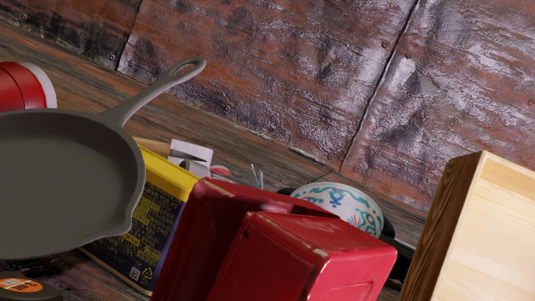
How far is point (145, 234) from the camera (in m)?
0.603
